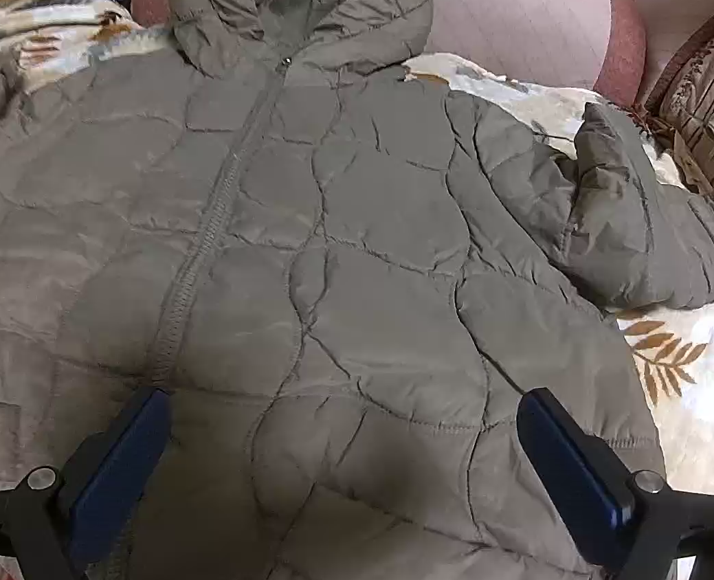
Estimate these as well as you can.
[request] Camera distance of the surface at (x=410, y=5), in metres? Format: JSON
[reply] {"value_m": 0.353}
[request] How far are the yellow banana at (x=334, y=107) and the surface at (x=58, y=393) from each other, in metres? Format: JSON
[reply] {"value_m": null}
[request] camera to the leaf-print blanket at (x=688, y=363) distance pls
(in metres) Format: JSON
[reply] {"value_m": 0.264}
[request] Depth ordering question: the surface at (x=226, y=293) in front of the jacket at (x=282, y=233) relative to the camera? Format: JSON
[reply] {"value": true}
